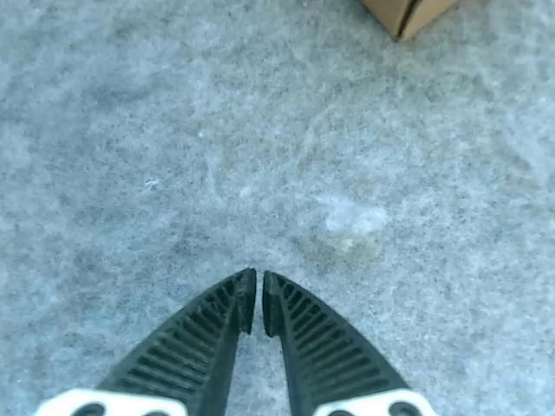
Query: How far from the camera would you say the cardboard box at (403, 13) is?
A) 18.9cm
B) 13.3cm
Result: B
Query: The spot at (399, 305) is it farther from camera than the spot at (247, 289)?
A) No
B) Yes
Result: B
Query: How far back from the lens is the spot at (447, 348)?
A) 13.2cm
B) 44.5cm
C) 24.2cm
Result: A
